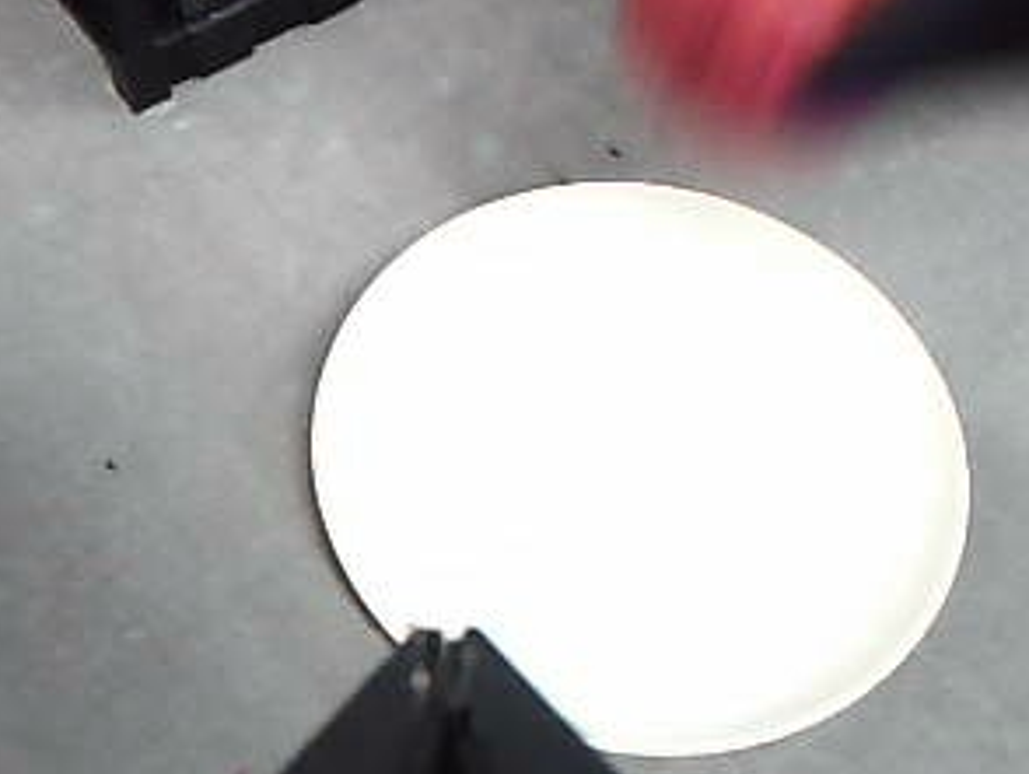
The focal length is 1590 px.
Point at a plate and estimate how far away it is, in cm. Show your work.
Location: (645, 464)
Endpoints: (353, 305), (936, 617)
Size in the image = √((936 - 353)² + (617 - 305)²) = 661 px
True size ≈ 20.7 cm
Depth = focal length · true size / size in the image = 1590 · 20.7 / 661 = 49.8 cm
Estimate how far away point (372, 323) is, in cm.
52.3
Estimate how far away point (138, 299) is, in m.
0.539
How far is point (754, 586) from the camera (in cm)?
48.1
